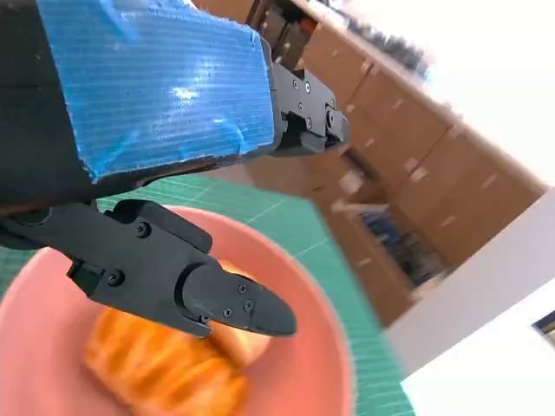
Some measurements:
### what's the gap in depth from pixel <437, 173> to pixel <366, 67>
0.33 m

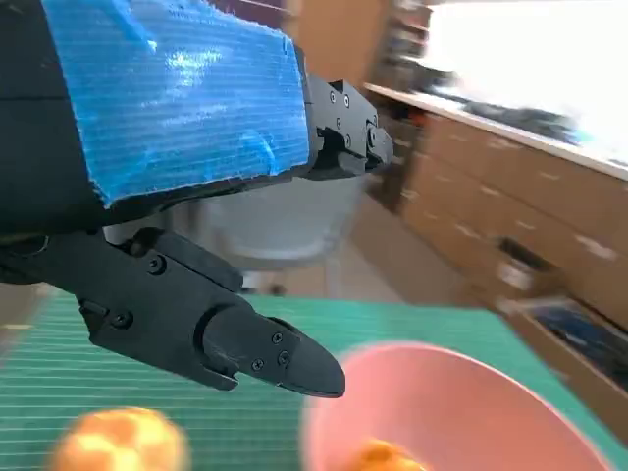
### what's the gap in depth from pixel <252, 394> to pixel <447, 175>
1.99 m

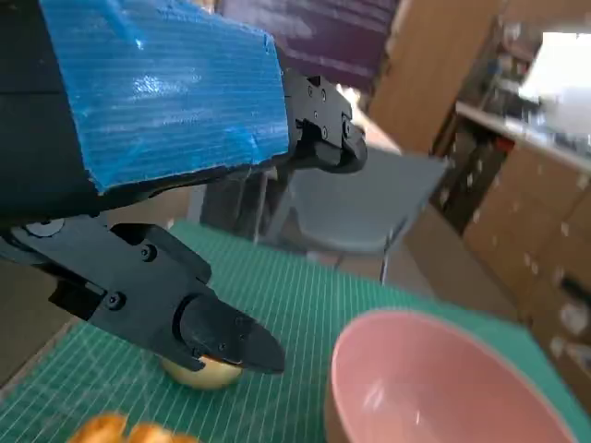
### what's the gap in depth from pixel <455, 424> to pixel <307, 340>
0.08 m

